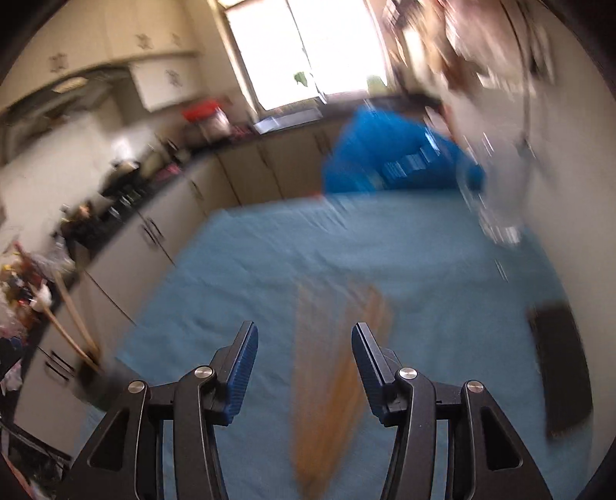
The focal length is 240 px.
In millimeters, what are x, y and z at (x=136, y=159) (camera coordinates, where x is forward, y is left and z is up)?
(1298, 1242, 790)

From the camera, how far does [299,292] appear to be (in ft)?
1.044

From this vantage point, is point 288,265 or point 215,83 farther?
point 215,83

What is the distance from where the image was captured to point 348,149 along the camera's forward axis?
0.591 metres

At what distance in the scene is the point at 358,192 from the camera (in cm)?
62.0

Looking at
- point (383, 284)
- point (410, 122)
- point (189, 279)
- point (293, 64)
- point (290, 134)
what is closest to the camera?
point (383, 284)

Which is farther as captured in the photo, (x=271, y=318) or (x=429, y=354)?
(x=271, y=318)

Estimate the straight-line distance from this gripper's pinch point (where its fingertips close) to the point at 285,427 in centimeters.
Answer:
13.6

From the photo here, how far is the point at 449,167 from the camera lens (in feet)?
1.401

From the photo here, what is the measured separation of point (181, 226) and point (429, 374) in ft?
4.308

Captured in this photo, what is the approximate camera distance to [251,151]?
1375mm

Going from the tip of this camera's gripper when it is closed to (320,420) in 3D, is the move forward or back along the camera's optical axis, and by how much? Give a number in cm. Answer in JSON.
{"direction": "forward", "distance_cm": 5.9}

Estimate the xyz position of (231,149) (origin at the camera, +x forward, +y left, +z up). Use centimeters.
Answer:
(138.5, 48.0, 77.3)

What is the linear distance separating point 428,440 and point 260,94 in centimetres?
223.1

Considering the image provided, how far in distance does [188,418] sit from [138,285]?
1.132m

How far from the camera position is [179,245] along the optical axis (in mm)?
1171

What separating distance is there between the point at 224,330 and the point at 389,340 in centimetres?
21.0

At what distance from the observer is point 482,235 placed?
0.295 meters

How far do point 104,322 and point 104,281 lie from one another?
0.576ft

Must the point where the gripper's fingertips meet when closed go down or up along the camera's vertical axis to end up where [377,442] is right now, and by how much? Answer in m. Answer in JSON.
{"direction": "down", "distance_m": 0.121}

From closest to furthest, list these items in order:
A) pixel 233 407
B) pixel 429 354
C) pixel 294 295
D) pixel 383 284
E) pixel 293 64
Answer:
pixel 233 407 → pixel 429 354 → pixel 383 284 → pixel 294 295 → pixel 293 64

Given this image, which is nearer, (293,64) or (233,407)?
(233,407)

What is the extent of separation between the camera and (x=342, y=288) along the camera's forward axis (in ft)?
0.996

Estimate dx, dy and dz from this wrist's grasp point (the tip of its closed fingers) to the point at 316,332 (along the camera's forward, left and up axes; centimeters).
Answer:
(13.6, -1.3, -4.1)

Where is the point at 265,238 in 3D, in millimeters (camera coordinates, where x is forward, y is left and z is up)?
(438, 73, 51)

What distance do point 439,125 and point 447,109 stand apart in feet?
0.594

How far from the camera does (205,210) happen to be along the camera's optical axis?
4.452 feet
